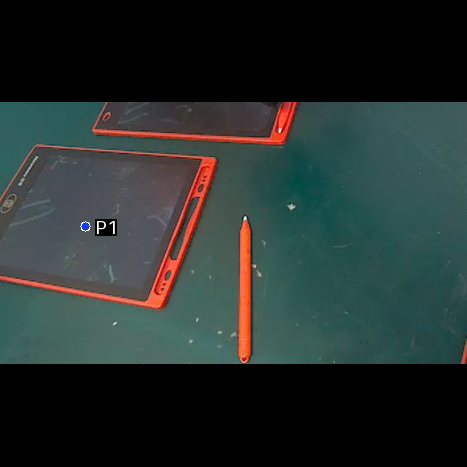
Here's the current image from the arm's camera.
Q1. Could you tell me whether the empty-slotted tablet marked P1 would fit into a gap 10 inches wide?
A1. yep

